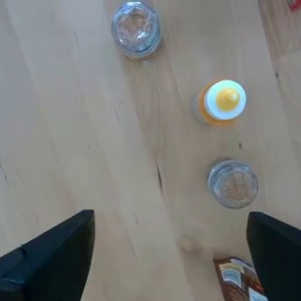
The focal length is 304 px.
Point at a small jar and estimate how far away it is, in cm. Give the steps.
Location: (233, 183)
Endpoints: (217, 164), (249, 203)
Apparent span = sqrt((249 - 217)^2 + (203 - 164)^2) = 50 px
Actual span ≈ 4.6 cm
Distance = focal length * actual span / apparent span = 304 * 4.6 / 50 = 28.0 cm
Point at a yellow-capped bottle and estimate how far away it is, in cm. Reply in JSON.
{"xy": [222, 101], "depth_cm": 20.6}
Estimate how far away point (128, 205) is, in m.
0.327
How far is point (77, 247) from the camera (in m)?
0.086
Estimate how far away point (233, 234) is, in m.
0.322
